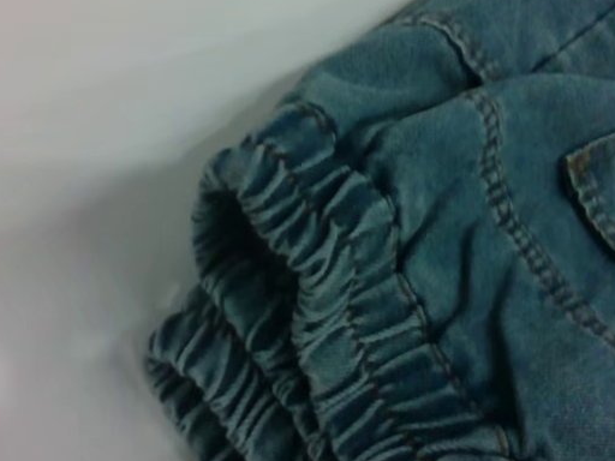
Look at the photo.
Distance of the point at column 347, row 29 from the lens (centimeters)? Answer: 27.5 centimeters.
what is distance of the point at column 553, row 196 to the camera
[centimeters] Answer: 26.0 centimeters.
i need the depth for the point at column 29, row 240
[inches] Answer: 8.2 inches.
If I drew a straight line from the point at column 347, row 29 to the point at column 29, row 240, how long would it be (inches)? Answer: 5.5 inches.
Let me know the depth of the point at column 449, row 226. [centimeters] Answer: 23.8 centimeters.
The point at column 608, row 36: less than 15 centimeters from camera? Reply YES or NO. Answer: NO.
